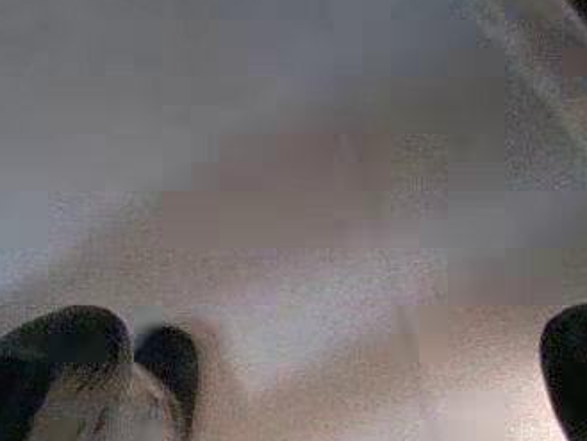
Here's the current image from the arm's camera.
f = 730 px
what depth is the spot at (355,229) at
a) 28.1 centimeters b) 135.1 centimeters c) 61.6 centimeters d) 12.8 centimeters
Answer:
c
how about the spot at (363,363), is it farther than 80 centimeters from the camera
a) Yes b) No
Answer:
b
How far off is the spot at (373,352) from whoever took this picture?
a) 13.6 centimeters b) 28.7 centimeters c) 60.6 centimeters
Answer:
c
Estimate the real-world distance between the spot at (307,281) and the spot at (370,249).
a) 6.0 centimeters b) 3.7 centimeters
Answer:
a
